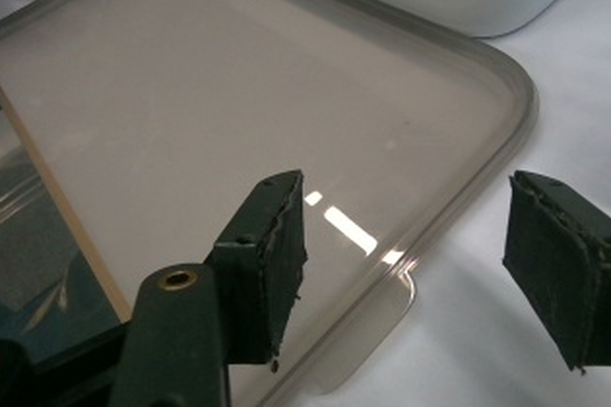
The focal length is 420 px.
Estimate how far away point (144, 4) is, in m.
0.27
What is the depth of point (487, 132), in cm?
15.8
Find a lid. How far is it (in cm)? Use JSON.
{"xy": [200, 72], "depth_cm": 21.4}
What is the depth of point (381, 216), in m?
0.15
